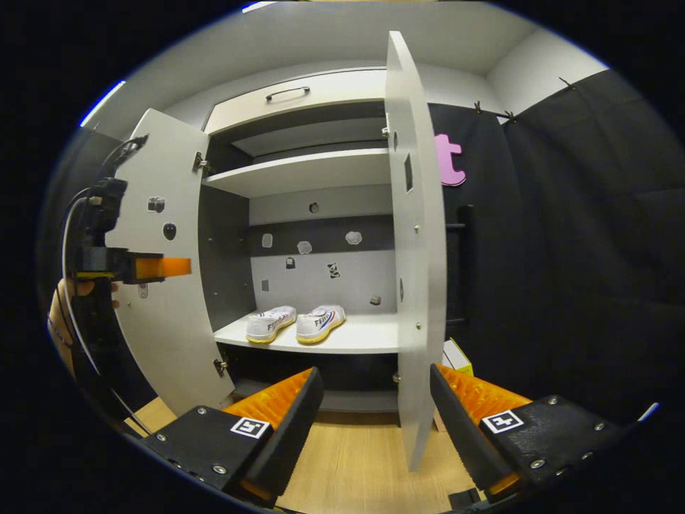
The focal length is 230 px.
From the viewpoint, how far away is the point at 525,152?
2.386ft

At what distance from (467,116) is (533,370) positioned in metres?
1.48

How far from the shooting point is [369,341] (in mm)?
485

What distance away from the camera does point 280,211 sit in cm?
74.6

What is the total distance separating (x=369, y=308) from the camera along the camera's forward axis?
727mm

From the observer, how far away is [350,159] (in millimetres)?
480

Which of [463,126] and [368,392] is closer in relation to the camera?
[368,392]

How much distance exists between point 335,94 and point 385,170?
272mm

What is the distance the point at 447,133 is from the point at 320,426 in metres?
1.43

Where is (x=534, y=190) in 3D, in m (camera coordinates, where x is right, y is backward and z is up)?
(0.842, -0.705, 0.350)

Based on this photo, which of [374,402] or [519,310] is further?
[519,310]

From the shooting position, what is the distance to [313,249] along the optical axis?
0.74 metres

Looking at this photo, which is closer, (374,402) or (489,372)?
(374,402)

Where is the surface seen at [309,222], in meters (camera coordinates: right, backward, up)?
(-0.110, -0.735, 0.128)

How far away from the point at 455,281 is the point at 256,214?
2.657ft

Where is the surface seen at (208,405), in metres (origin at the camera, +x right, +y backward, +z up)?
(-0.361, -0.384, -0.415)

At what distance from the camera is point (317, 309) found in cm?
64.9

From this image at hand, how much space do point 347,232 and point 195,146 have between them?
55.4cm

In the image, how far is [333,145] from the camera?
2.319 ft

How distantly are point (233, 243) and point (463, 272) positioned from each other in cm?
84.7

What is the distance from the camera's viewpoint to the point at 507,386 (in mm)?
692
